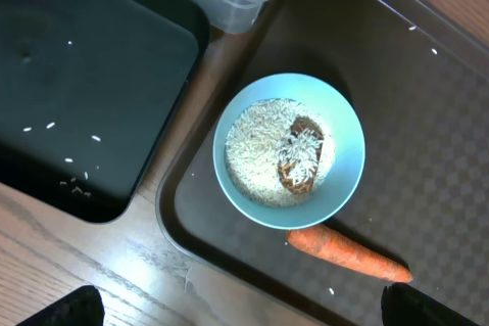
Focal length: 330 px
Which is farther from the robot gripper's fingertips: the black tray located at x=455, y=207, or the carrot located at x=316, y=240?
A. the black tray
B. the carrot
A

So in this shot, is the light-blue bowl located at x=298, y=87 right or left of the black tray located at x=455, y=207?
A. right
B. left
B

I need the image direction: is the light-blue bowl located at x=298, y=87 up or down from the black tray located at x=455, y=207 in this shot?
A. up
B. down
A

